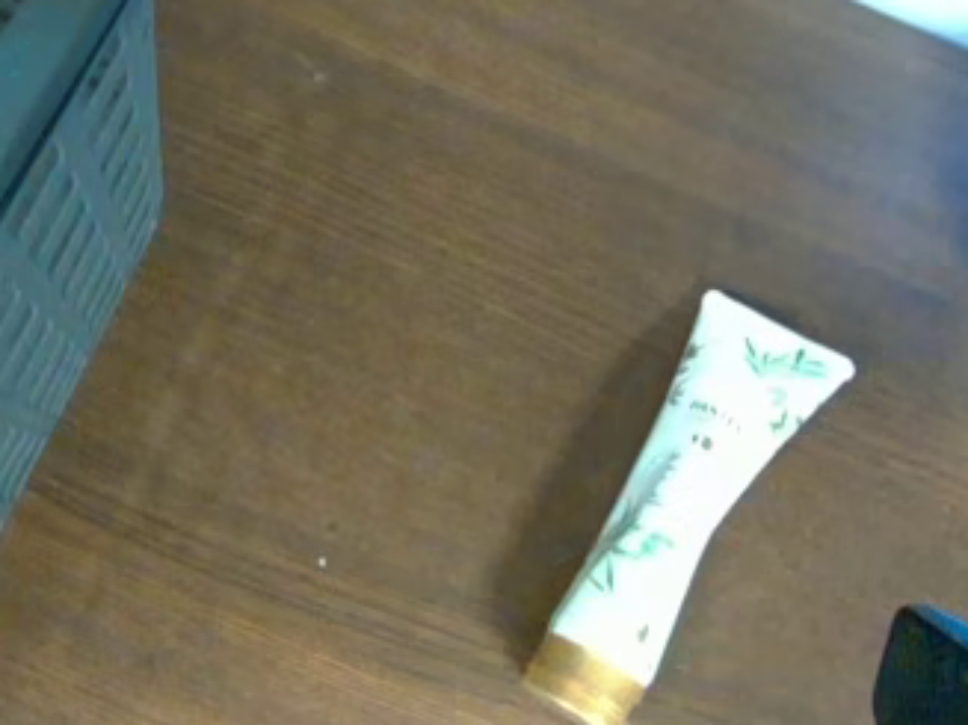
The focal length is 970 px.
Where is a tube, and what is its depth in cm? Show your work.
Pixel: (759, 374)
Endpoints: (581, 717), (783, 325)
Apparent size = √((783 − 581)² + (717 − 325)²) = 441 px
True size ≈ 20.8 cm
Depth = focal length × true size / apparent size = 970 × 20.8 / 441 = 45.8 cm
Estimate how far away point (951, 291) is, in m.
0.51
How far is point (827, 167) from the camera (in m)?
0.52
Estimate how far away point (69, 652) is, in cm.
42.5
